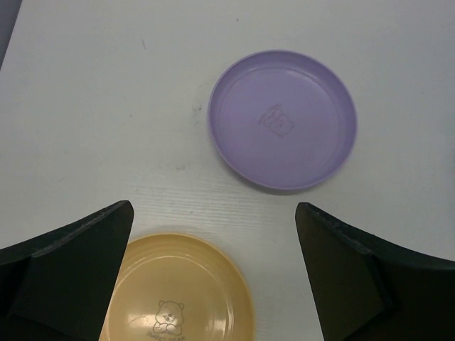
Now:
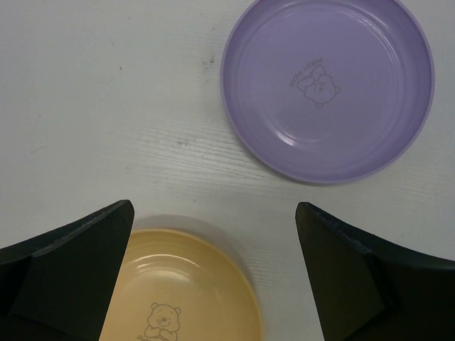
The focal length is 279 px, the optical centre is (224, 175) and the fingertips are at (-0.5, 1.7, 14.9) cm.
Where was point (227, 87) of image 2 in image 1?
[213, 125]
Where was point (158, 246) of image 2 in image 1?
[163, 249]
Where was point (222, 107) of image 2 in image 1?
[209, 140]
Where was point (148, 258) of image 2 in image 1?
[155, 260]
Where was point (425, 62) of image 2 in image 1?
[349, 104]
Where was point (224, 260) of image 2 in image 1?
[219, 256]
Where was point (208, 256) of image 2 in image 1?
[206, 254]
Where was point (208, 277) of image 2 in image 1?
[207, 273]
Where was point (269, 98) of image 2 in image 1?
[244, 132]
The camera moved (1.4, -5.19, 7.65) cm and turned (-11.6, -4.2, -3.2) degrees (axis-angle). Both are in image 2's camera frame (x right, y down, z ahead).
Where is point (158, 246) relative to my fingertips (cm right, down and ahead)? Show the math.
Match in image 1: (163, 249)
Lens distortion: small
Corrected for the turn = (163, 249) rotated by (11.6, 4.2, 3.2) degrees = (183, 188)
Disparity in y = 188 - 246 = -58 px
Pixels from centre = 188 - 175 = 13 px
Depth = (focal length × move down - pixels from centre × move ahead) / disparity = (279 × (-5.19) - 13 × 7.65) / (-58) = (-1448.01 - 99.45) / (-58) = -1547.46 / (-58) = 26.7 cm
Right of the camera = (x - centre x) × depth / focal length = (158 - 224) × 26.7 / 279 = -6.3 cm
Down from the camera = (y - centre y) × depth / focal length = (246 - 175) × 26.7 / 279 = 6.8 cm
Offset = (right, down, depth) - fingertips = (-6.3, 6.8, 26.7) - (-0.5, 1.7, 14.9) = (-5.8, 5.1, 11.8) cm
Between the fingers? no
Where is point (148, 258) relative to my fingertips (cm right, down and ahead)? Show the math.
Match in image 1: (155, 260)
Lens distortion: small
Corrected for the turn = (155, 260) rotated by (11.6, 4.2, 3.2) degrees = (176, 197)
Disparity in y = 197 - 258 = -61 px
Pixels from centre = 197 - 175 = 22 px
Depth = (focal length × move down - pixels from centre × move ahead) / disparity = (279 × (-5.19) - 22 × 7.65) / (-61) = (-1448.01 - 168.3) / (-61) = -1616.31 / (-61) = 26.5 cm
Right of the camera ≈ -7.3 cm
Down from the camera ≈ 8.1 cm
Offset = (right, down, depth) - fingertips = (-7.3, 8.1, 26.5) - (-0.5, 1.7, 14.9) = (-6.8, 6.4, 11.6) cm
Between the fingers? no
